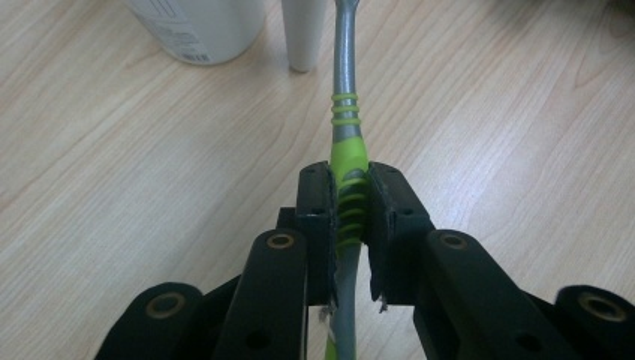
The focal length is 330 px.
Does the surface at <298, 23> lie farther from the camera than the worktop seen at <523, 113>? no
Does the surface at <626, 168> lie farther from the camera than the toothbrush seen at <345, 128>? yes
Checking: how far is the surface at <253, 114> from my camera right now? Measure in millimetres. ~195 millimetres
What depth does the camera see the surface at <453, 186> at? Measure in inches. ~7.6 inches
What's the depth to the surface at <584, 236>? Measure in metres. ~0.193 metres
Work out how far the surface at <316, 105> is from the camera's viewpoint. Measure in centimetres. ~19.8 centimetres
